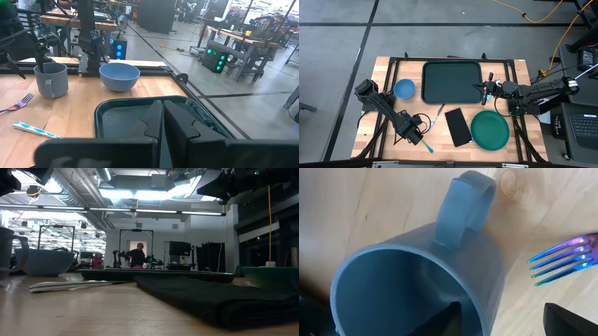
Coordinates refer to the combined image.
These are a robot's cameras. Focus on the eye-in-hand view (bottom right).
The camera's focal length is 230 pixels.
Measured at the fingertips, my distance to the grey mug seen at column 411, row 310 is 90 millimetres.
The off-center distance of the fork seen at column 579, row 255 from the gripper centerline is 63 millimetres to the right.
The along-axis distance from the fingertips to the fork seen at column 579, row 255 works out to 59 millimetres.
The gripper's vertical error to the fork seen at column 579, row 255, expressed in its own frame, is 12 millimetres up.
